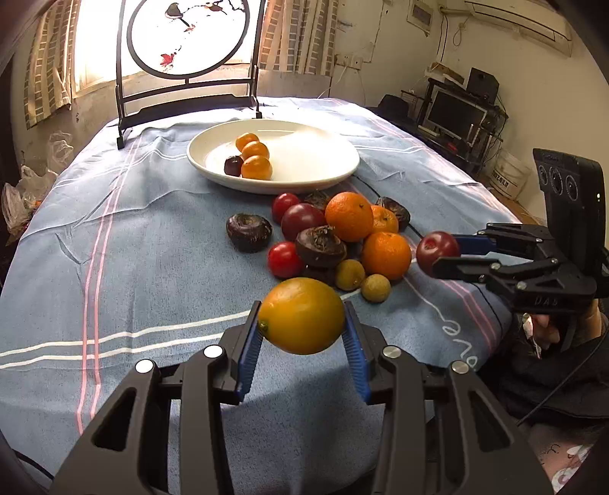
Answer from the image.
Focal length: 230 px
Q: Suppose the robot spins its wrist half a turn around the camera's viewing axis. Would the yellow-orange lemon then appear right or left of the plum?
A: right
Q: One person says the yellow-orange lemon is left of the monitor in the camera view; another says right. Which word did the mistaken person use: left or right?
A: right
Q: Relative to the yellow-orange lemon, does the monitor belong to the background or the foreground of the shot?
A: the background
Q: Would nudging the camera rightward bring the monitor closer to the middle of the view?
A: yes
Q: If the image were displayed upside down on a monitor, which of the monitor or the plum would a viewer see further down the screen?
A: the monitor
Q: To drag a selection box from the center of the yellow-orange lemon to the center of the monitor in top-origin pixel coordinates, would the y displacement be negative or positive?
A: negative
